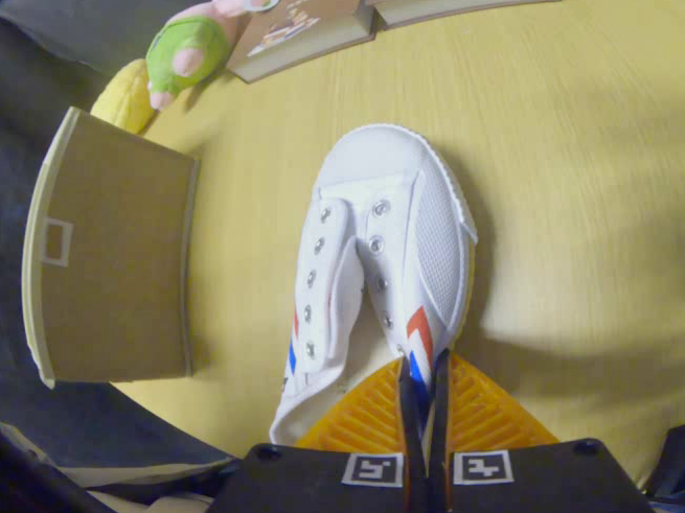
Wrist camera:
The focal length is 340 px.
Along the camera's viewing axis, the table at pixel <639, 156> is 13.6 centimeters out.
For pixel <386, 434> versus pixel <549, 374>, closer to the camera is pixel <386, 434>.
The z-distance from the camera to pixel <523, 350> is 16.9 centimeters.
